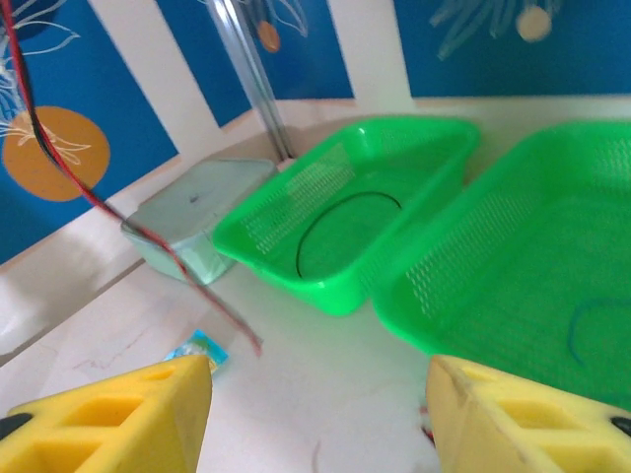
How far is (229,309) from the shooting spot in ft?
1.851

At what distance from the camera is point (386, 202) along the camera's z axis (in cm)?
63.4

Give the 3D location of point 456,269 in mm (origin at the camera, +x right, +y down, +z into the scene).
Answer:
(158, 36, 425)

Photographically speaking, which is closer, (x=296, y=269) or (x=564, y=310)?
(x=564, y=310)

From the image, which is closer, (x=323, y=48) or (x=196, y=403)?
(x=196, y=403)

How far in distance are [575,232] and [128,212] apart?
756 mm

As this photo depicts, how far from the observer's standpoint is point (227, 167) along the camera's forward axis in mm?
762

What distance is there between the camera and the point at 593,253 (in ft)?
1.392

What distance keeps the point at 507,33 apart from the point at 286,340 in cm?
46.4

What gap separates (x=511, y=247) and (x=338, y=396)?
26.9cm

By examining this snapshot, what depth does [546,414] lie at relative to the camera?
7.0 cm

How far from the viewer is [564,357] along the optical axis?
1.146 feet

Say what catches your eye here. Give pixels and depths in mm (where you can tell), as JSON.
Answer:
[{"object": "pale green lidded box", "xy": [192, 211], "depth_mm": 668}, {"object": "black cable", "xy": [302, 238]}]

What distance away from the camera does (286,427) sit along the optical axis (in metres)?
0.391

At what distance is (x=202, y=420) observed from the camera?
91 millimetres

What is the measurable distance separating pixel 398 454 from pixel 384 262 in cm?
19.2

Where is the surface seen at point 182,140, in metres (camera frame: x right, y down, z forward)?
(-0.275, -0.203, 0.814)

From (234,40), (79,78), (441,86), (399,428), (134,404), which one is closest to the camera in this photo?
(134,404)
